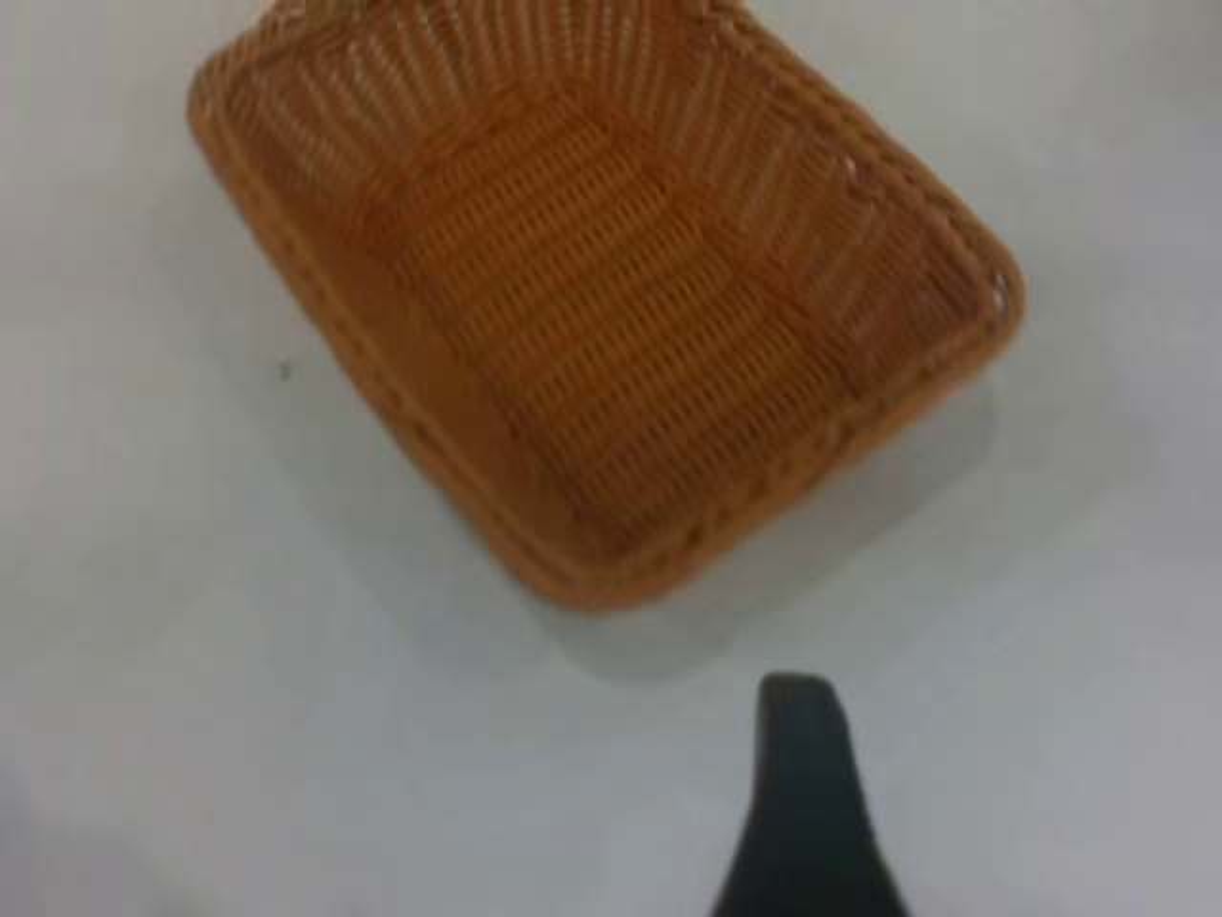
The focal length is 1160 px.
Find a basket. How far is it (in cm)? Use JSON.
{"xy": [625, 272], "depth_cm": 48.1}
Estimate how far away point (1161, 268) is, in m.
0.480
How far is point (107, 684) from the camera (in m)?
0.448
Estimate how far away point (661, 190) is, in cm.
49.4
